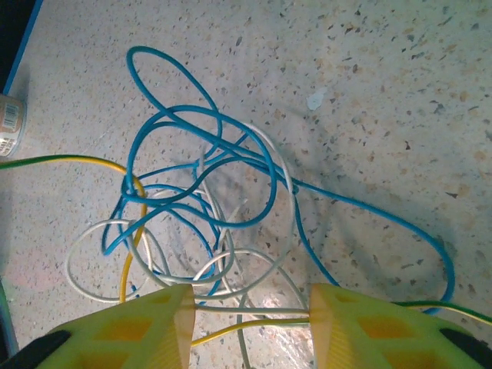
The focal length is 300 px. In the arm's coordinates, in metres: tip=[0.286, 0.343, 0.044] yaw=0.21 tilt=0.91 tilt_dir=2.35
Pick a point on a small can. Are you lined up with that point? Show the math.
Small can: at (12, 108)
Spot straight below the gripper: (298, 292)
Error right in the picture ≈ -0.344 m
Error up in the picture ≈ 0.191 m
Picture right, in the arm's axes = (cos(yaw), sin(yaw)) = (cos(0.21), sin(0.21)) = (0.978, 0.208)
Picture up, in the arm's axes = (-sin(yaw), cos(yaw)) = (-0.208, 0.978)
Move = error right × picture right + error up × picture up = -0.344 × (0.978, 0.208) + 0.191 × (-0.208, 0.978) = (-0.376, 0.115) m
Goal = tip + move = (0.286, 0.343) + (-0.376, 0.115) = (-0.090, 0.458) m
Length of the move = √((-0.376)² + 0.115²) = 0.393 m
Lined up (within 0.02 m)? 0.393 ≥ 0.02, so no
